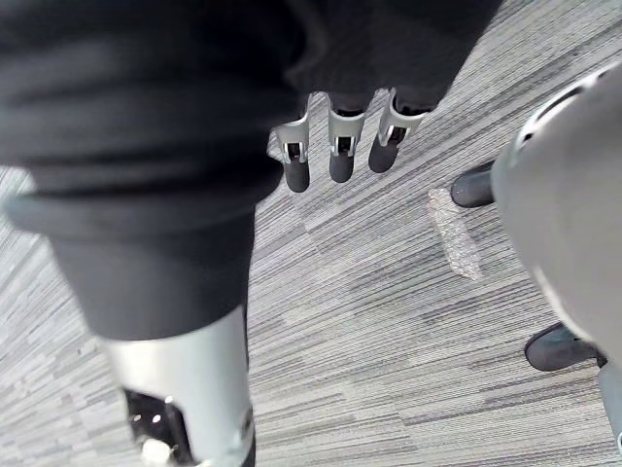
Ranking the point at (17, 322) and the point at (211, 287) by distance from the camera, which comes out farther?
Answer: point at (17, 322)
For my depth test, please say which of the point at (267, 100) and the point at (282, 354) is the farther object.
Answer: point at (282, 354)
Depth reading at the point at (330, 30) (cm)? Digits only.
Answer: 6.1
